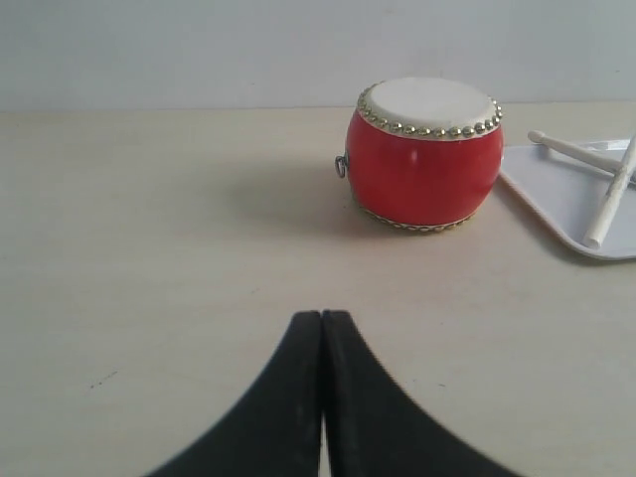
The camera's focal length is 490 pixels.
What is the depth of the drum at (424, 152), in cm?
41.8
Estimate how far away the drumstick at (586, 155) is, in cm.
51.5
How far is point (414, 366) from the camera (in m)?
0.319
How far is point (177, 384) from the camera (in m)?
0.307
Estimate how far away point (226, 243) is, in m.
0.421
